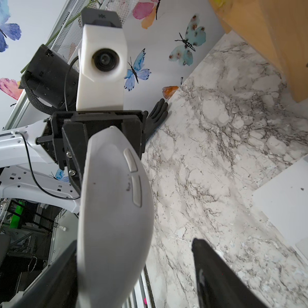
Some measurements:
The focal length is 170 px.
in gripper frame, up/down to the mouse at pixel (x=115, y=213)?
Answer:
Up 0.028 m
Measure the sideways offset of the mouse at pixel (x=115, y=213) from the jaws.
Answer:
Left 0.013 m
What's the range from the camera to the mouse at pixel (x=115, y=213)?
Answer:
Approx. 0.081 m
